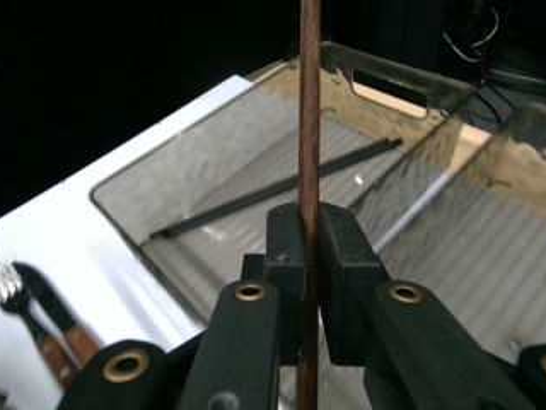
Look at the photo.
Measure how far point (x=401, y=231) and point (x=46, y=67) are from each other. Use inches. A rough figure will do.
46

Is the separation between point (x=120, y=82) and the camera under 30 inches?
No

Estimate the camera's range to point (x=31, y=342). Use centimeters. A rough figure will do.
28

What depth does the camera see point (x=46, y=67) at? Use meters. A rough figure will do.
1.05

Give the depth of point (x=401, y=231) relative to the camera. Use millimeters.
211

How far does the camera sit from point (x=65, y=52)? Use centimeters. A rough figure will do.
106

